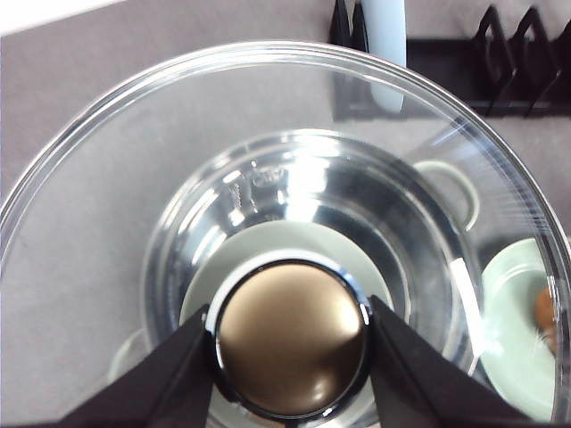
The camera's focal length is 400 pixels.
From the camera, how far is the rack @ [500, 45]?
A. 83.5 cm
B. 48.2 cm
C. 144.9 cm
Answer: B
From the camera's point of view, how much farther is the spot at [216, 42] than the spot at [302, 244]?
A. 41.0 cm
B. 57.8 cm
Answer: A
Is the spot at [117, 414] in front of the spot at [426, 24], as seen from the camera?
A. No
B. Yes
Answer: B
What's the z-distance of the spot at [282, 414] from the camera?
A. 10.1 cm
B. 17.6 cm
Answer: A
